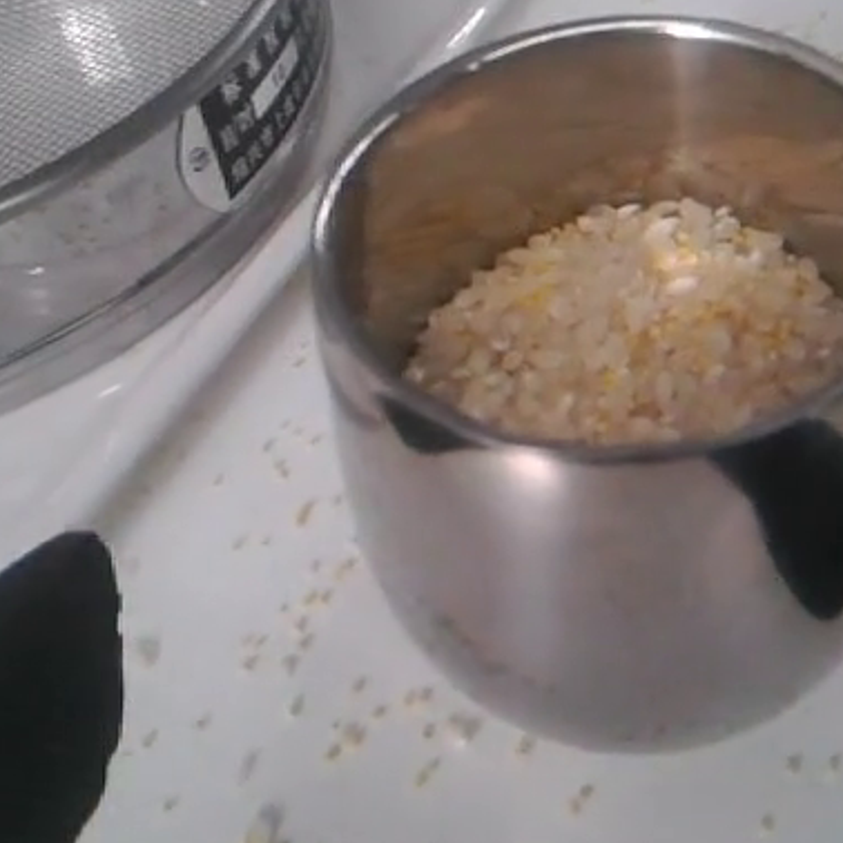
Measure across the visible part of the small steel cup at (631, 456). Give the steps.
Actual size ≈ 9.2 cm
Opposite edges: (631, 18), (631, 748)
Size in pixels = 748 - 18 = 730 px
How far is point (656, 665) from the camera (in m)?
0.121
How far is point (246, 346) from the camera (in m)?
0.211
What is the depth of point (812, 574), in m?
0.117
